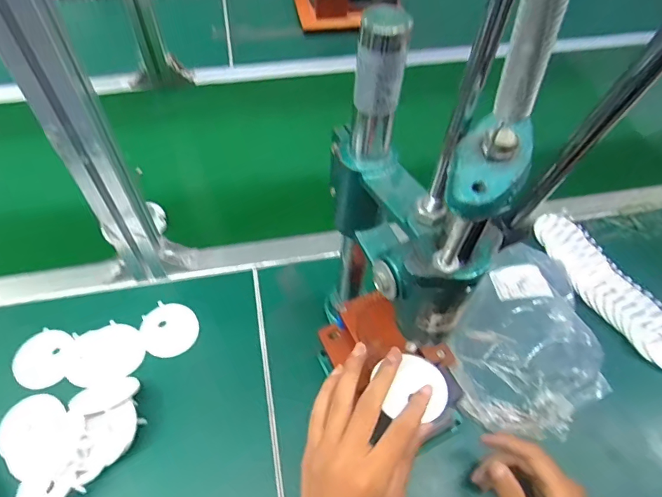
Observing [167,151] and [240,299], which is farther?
[167,151]

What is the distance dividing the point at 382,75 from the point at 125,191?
296 millimetres

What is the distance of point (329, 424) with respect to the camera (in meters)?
0.334

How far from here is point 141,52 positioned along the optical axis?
75.1 cm

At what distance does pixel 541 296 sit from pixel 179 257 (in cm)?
42.0

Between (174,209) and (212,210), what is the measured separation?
3.47 inches

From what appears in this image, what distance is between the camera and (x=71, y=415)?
436 mm

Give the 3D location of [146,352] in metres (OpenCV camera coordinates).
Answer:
(-0.208, 0.116, 0.491)

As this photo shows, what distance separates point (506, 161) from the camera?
0.190m

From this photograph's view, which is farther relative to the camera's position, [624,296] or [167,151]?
[167,151]

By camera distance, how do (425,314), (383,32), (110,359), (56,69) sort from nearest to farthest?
(383,32) < (425,314) < (56,69) < (110,359)

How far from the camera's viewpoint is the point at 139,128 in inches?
35.74

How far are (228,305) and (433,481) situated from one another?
0.293m

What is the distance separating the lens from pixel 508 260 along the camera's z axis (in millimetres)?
494

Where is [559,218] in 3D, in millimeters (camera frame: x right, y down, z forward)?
(313, -41, 596)

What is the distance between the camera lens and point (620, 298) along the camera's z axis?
1.689 ft

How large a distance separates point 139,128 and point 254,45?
29.3 cm

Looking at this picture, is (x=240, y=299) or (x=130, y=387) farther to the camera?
(x=240, y=299)

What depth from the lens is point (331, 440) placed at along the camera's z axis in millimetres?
328

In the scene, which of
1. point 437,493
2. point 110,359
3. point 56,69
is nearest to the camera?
point 56,69

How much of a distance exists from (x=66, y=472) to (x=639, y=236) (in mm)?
740

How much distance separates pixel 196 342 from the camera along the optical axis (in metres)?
0.502

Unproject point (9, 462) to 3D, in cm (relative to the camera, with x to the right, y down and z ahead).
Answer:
(-31.1, 20.7, 42.2)
